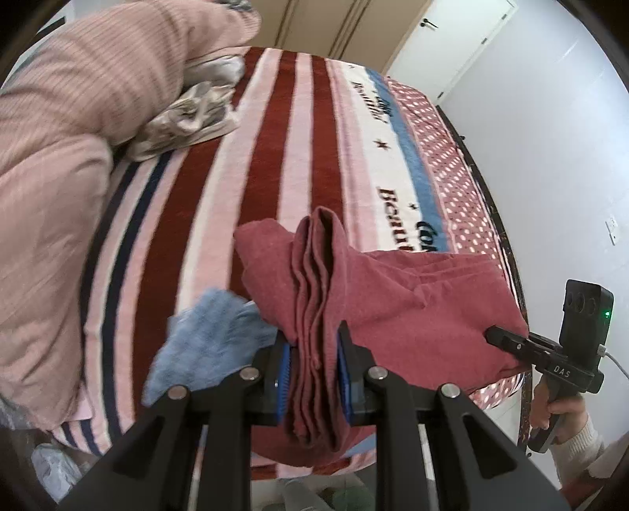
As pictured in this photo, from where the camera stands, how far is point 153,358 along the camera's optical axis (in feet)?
0.933

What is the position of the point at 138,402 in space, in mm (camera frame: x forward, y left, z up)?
(249, 264, -208)

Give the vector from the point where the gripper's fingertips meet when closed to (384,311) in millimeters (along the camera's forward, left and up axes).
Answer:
(42, -54, 0)

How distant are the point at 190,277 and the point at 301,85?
2.332ft

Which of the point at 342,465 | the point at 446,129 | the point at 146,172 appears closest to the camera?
the point at 342,465

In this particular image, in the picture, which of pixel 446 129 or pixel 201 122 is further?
pixel 446 129

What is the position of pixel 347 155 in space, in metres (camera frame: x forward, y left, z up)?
(0.562, -0.087, 0.278)

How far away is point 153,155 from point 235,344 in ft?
1.522

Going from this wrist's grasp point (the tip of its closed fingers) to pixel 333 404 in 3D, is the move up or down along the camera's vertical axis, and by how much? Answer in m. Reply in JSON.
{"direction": "down", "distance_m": 0.028}

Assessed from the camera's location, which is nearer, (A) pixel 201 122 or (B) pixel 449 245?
(A) pixel 201 122

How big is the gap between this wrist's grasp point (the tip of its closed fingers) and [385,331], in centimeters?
7.1

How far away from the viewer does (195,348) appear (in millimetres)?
210

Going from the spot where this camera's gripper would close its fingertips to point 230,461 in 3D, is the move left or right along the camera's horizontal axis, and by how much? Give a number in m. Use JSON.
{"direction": "left", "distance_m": 0.020}

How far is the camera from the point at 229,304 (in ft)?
0.912

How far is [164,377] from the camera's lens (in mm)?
171

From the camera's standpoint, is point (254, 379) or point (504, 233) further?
point (504, 233)

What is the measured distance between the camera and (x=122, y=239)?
335 millimetres

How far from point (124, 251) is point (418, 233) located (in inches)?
24.37

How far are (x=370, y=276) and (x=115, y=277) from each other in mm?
401

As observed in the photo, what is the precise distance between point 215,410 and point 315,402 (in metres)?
0.053

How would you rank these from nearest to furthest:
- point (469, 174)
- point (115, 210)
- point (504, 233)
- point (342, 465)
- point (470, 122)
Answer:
point (342, 465)
point (115, 210)
point (469, 174)
point (504, 233)
point (470, 122)

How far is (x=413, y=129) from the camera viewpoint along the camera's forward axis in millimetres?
740

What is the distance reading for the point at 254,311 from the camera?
0.914 ft

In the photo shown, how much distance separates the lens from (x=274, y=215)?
1.432 ft

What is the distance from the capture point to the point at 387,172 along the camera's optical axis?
22.86 inches

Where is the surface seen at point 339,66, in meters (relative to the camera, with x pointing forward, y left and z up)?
(0.805, -0.118, 0.890)

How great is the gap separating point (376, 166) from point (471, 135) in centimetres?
215.8
